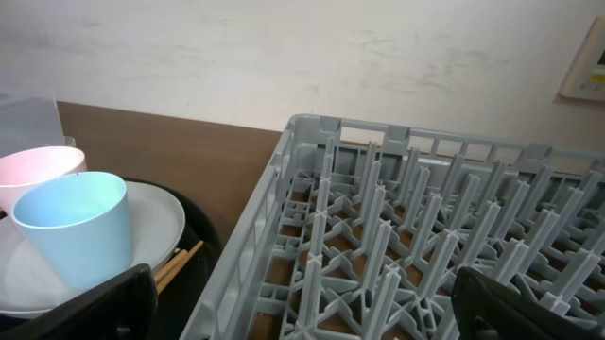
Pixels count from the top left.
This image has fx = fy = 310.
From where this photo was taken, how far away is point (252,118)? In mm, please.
Maybe 639 millimeters.
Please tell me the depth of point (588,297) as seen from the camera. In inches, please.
It's roughly 11.8 inches from the lens.
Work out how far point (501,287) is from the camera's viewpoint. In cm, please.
It's about 7.7 centimeters away.
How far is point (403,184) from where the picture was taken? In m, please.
Roughly 0.419 meters.
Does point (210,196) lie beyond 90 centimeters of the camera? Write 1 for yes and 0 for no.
0
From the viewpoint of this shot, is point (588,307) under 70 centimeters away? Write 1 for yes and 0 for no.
1
